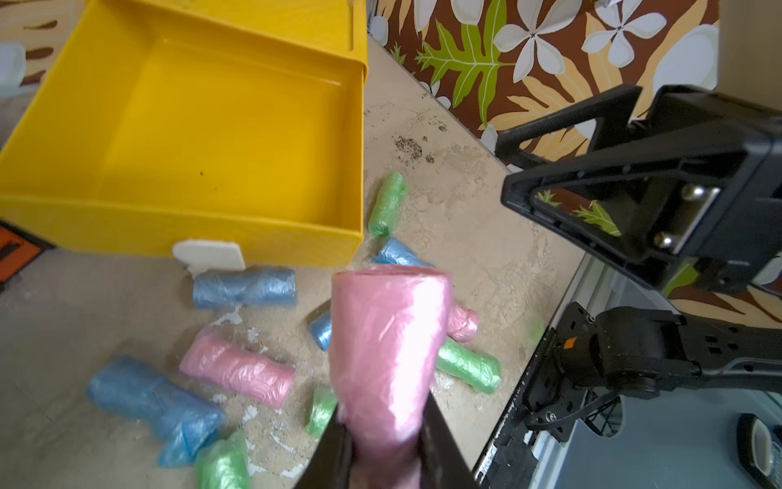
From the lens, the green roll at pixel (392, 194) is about sixteen inches away.
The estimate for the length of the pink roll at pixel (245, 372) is four inches.
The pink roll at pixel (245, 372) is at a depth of eleven inches.
